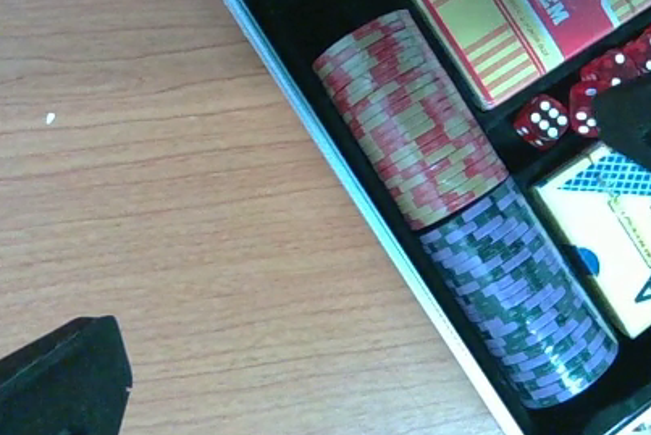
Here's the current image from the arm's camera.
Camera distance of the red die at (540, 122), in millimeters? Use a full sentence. The scene depth at the red die at (540, 122) is 235 mm.
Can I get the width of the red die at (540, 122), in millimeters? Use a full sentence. The real-world width of the red die at (540, 122) is close to 19 mm.
